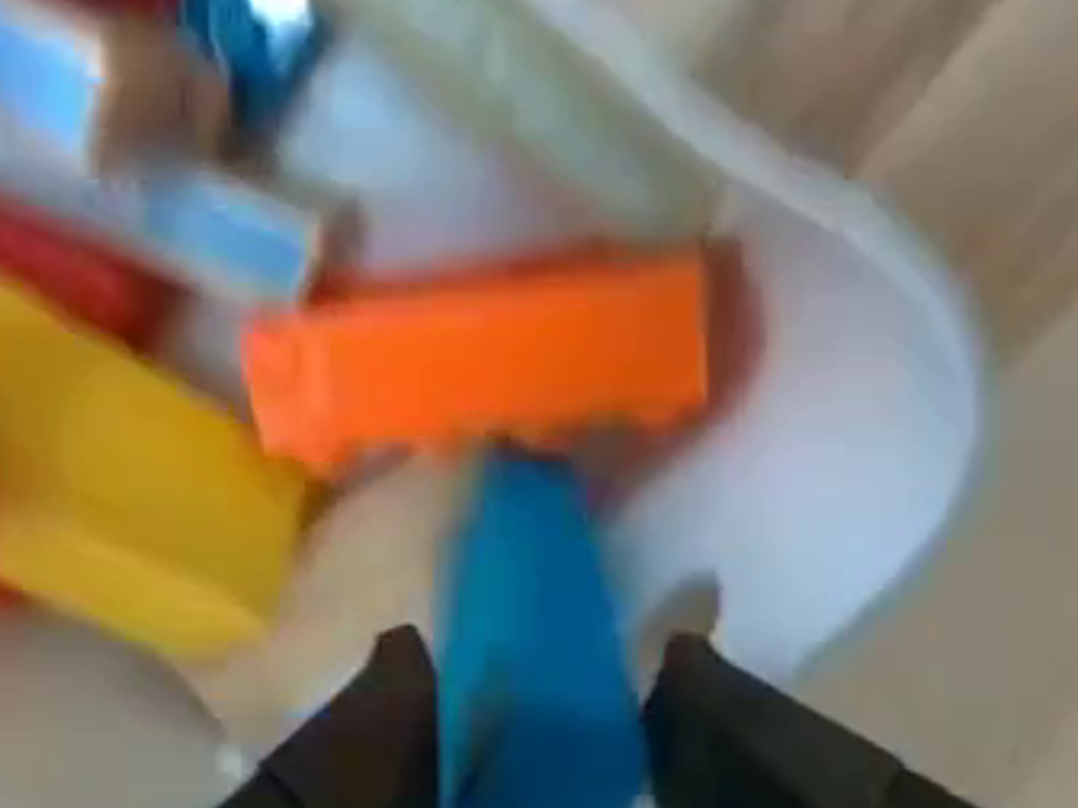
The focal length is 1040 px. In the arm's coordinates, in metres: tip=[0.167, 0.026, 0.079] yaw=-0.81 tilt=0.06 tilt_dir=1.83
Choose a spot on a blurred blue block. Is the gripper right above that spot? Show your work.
Blurred blue block: at (537, 668)
Going straight down, the gripper lands at: (538, 690)
Error right in the image ≈ -0.001 m
Error up in the image ≈ 0.005 m
Image right, in the arm's axes = (cos(yaw), sin(yaw)) = (cos(-0.81), sin(-0.81)) = (0.689, -0.724)
Image up, in the arm's axes = (-sin(yaw), cos(yaw)) = (0.724, 0.689)
Move = error right · image right + error up · image up = -0.001 · (0.689, -0.724) + 0.005 · (0.724, 0.689) = (0.003, 0.004) m
New position = tip + move = (0.167, 0.026) + (0.003, 0.004) = (0.170, 0.030) m
Distance to move = √(0.003² + 0.004²) = 0.005 m
Lined up (within 0.02 m)? 0.005 < 0.02, so yes
